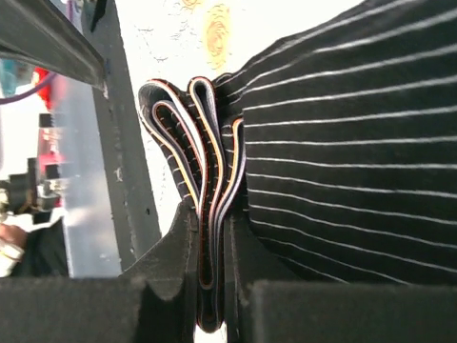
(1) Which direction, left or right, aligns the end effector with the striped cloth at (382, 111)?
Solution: right
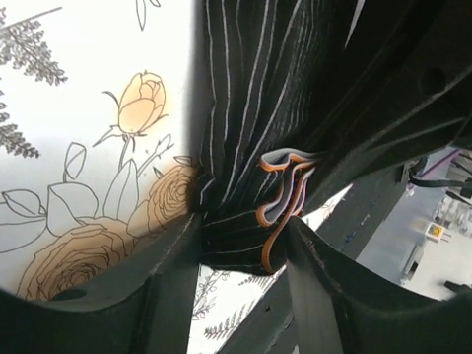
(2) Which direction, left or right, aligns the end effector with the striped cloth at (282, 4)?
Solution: right
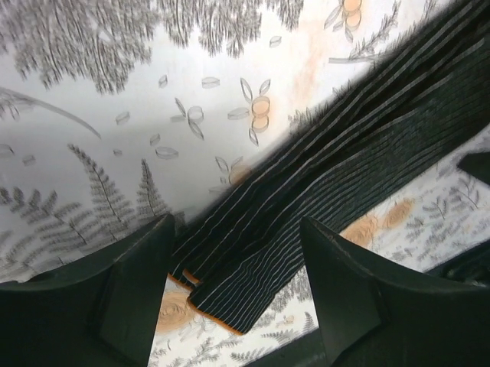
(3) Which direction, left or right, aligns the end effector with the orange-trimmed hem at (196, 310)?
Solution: left
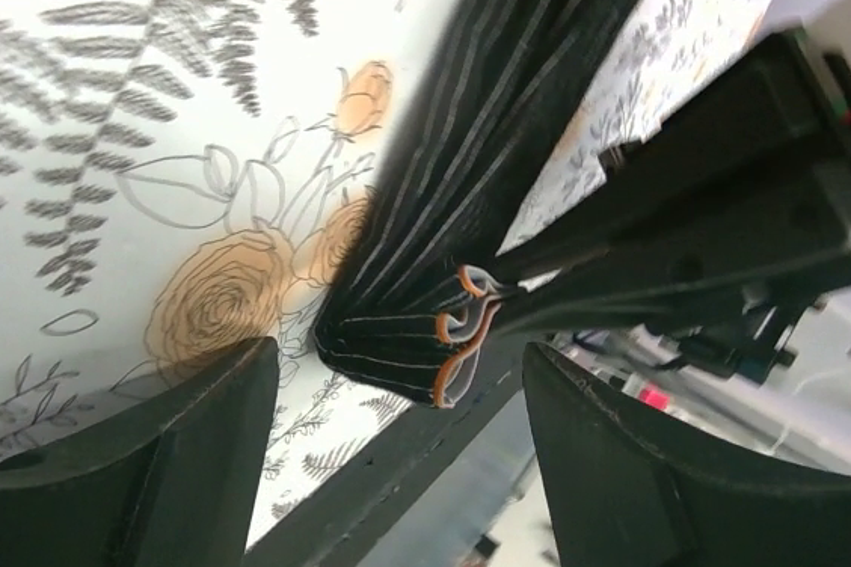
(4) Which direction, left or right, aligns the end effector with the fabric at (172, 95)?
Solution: left
